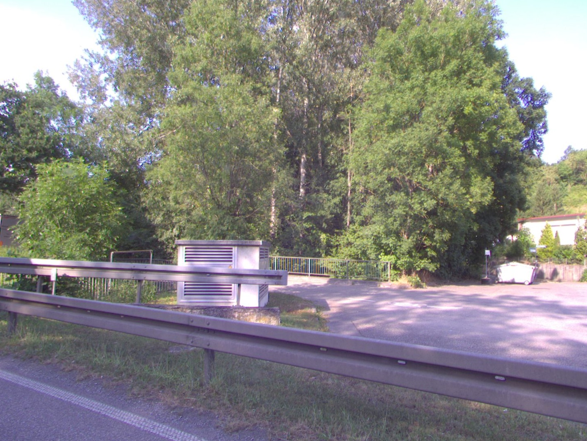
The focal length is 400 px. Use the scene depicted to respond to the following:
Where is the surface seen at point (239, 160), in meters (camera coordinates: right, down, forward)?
(-1.71, -1.85, 12.98)

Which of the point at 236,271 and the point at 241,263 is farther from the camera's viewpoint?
the point at 241,263

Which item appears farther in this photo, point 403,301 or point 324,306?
point 403,301

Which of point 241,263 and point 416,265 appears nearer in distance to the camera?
point 241,263

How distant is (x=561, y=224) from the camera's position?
5211 cm

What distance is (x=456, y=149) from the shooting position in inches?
750

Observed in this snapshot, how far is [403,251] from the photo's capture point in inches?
793

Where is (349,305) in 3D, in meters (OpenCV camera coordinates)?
(1.95, 2.83, 13.72)

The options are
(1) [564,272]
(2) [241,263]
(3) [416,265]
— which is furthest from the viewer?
(1) [564,272]

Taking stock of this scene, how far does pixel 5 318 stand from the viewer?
7.36 metres

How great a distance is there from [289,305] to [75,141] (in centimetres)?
2206

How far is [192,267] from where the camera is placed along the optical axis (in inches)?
395

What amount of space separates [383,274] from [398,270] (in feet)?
3.03

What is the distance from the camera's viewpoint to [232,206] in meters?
13.4

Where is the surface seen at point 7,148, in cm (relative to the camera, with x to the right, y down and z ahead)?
(-1522, -368, 2237)

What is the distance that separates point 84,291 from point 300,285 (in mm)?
12185

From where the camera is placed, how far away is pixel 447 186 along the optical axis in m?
18.5

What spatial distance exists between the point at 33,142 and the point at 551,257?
4805cm

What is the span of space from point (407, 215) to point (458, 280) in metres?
11.2

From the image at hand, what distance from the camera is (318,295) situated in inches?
636

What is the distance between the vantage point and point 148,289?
12.0 metres

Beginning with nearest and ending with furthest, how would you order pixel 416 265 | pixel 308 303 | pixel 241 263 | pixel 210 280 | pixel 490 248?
1. pixel 210 280
2. pixel 241 263
3. pixel 308 303
4. pixel 416 265
5. pixel 490 248

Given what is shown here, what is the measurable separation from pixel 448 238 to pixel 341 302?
25.7 feet
